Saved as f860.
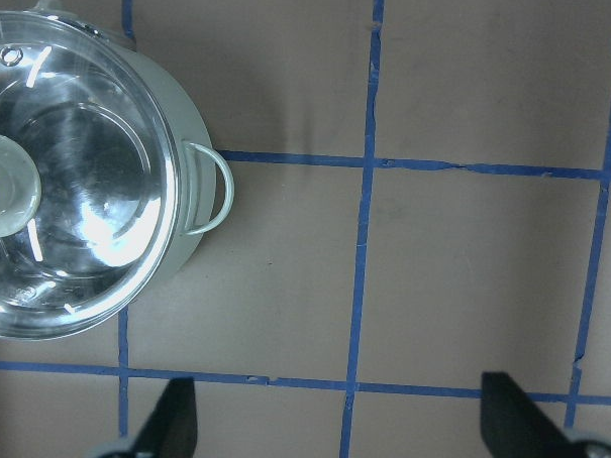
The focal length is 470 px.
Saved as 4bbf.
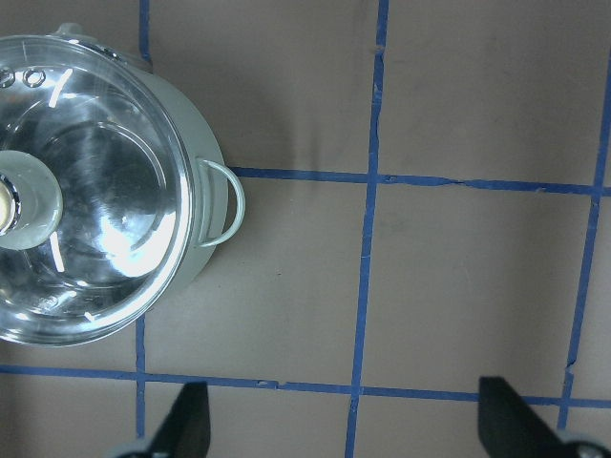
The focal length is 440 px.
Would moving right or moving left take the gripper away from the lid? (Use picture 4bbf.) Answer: Right
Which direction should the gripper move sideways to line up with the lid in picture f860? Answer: Left
